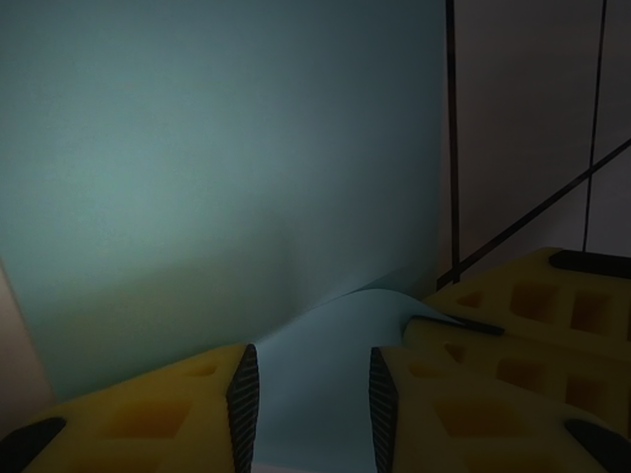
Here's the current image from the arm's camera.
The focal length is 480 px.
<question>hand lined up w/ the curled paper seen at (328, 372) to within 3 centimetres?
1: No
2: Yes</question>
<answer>2: Yes</answer>
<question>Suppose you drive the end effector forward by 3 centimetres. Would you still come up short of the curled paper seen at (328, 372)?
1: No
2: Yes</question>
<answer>1: No</answer>
